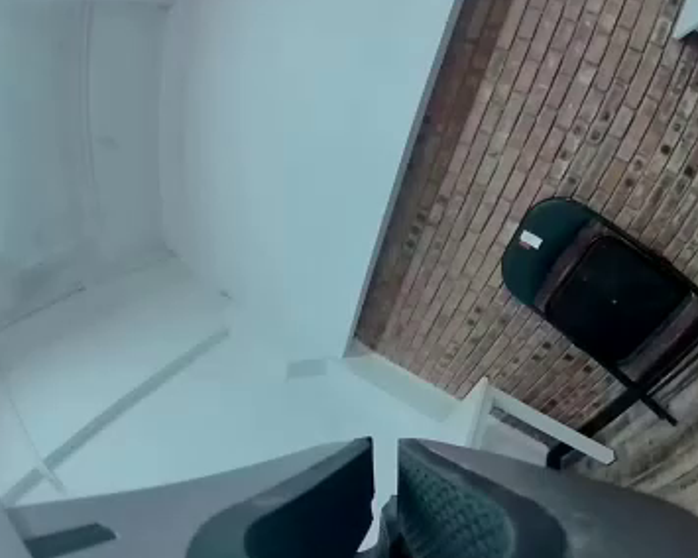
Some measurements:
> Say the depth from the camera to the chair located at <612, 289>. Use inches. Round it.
~30 inches
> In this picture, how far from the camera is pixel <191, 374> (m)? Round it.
~1.45 meters
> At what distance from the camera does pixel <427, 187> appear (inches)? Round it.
~45 inches
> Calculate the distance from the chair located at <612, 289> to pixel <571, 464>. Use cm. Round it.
~105 centimeters
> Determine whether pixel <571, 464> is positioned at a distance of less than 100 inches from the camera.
yes
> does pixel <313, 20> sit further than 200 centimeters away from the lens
no
